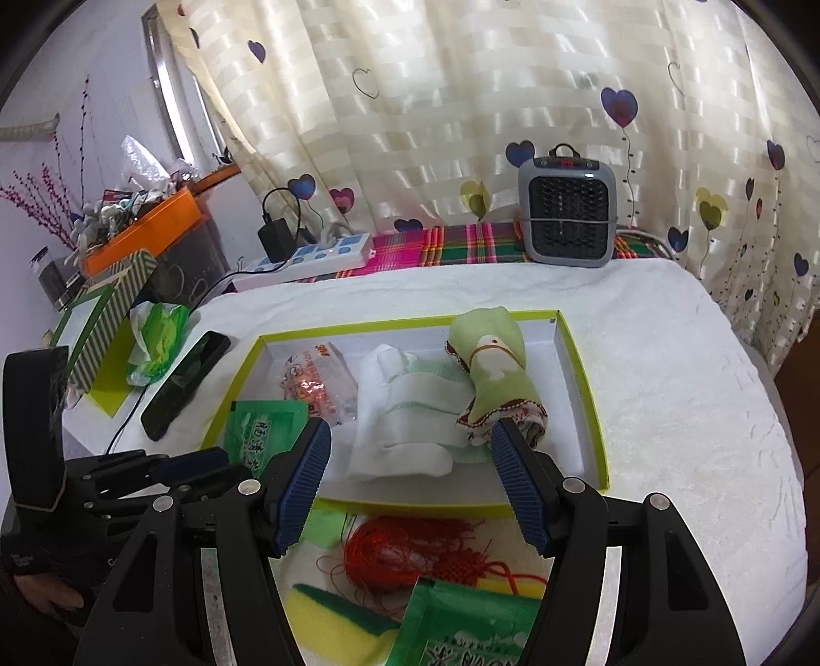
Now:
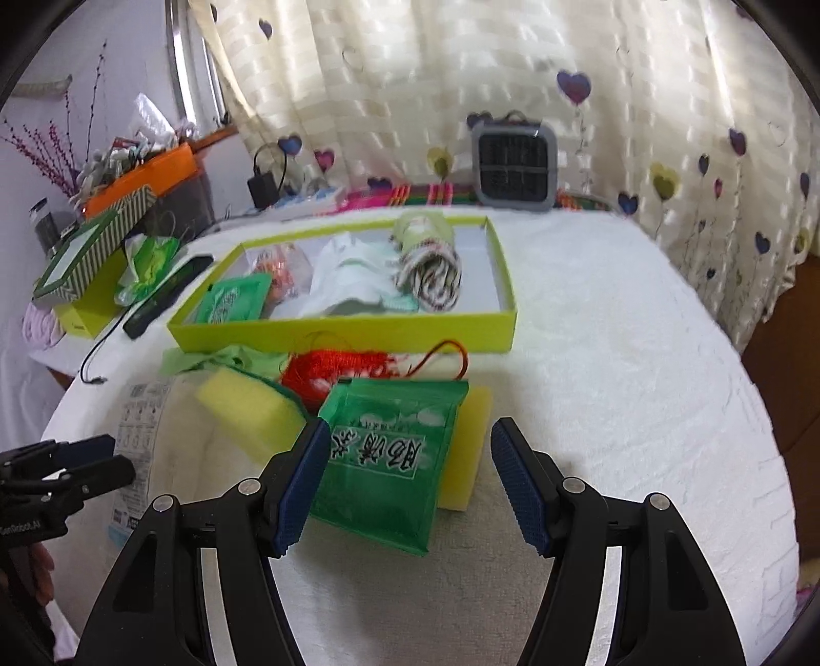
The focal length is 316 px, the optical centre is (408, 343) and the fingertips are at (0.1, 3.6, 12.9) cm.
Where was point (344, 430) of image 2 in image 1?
[438, 646]
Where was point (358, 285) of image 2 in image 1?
[421, 445]
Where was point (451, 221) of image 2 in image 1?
[515, 316]
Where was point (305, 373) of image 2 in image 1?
[369, 549]
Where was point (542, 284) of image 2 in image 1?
[620, 395]
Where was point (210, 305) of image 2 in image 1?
[238, 435]
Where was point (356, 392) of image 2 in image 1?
[443, 601]
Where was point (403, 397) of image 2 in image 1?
[497, 617]
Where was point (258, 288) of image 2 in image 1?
[293, 421]
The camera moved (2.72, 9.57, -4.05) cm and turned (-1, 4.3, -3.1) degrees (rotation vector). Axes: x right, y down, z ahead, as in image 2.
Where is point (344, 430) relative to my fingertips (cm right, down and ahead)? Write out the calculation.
In image 1: (438, 646)
Lens distortion: too large to triangulate
Estimated depth ~ 13.5 cm
Right of the camera ~ -2.9 cm
Down from the camera ~ 3.9 cm
From the fingertips = (right, down, depth) - fingertips = (-2.9, 3.9, 13.5) - (0.1, 3.6, 12.9) = (-3.0, 0.3, 0.6) cm
Would the fingertips close on that exact spot? maybe
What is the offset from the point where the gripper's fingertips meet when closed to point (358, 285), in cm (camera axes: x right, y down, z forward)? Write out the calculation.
In image 1: (421, 445)
Lens distortion: small
With the camera's turn undone = (421, 445) rotated by (1, -4.3, 3.1) degrees = (392, 439)
Disparity in y = 439 - 285 = 154 px
Pixels from centre = 439 - 343 = 96 px
Depth = (focal length * move down - pixels from centre * move ahead) / disparity = (316 * 9.57 - 96 * (-4.05)) / 154 = (3024.12 - (-388.8)) / 154 = 3412.92 / 154 = 22.2 cm
Right of the camera = (x - centre x) * depth / focal length = (358 - 408) * 22.2 / 316 = -3.5 cm
Down from the camera = (y - centre y) * depth / focal length = (285 - 343) * 22.2 / 316 = -4.1 cm
From the fingertips = (right, down, depth) - fingertips = (-3.5, -4.1, 22.2) - (0.1, 3.6, 12.9) = (-3.6, -7.7, 9.3) cm
Would the fingertips close on that exact spot? no
